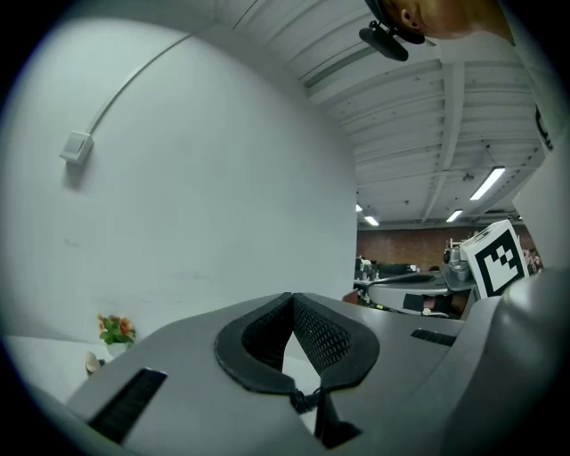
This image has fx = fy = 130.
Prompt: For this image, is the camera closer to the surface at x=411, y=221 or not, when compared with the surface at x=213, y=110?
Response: No.

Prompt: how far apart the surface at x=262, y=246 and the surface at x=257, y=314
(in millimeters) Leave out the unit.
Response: 514

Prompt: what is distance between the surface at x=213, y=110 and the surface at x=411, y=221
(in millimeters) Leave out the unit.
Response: 6237

